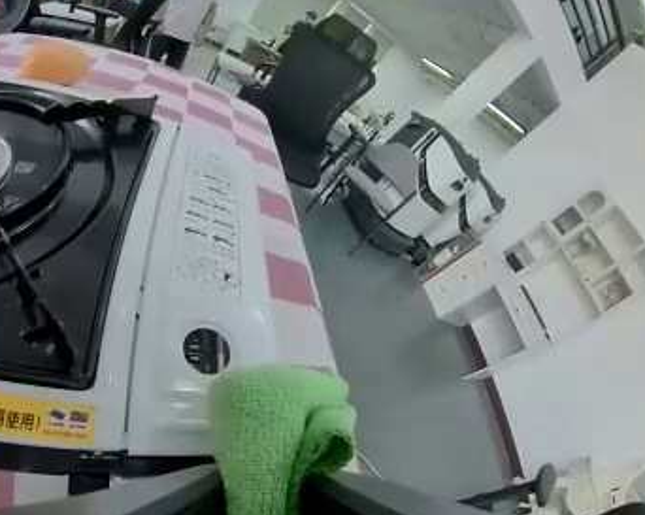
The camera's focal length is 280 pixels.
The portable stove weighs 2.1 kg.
From where the camera sits, does the point at x=204, y=349 lie nearer than the spot at x=161, y=412? No
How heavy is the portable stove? 2.1 kg
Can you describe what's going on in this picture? A gripper holds a folded green cloth beside a portable stove on a table with a pink and white checked cover. Behind it is a bright room with a black office chair, some white and black equipment and white shelves on the wall. The view is tilted, so the room appears at an angle.
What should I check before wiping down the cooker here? That it's switched off and cool.
What's the straight distance from the point at x=204, y=349 over to the spot at x=155, y=87? In cm, please. Answer in a sentence. A straight line from the point at x=204, y=349 to the spot at x=155, y=87 would be 52.6 centimeters long.
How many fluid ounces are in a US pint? 16 fluid ounces
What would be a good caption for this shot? A gripper holds a green cloth next to a portable stove in a bright workspace.
How far back from the spot at x=223, y=183 is the spot at x=429, y=104 along the optical axis? In cm, please. Answer in a sentence. Subtracting the depth of the spot at x=223, y=183 from that of the spot at x=429, y=104 gives 540.9 centimeters.
